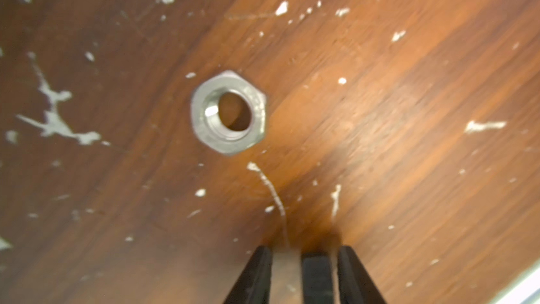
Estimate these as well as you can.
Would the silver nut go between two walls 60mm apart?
Yes.

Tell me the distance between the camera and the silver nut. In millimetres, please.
72mm.

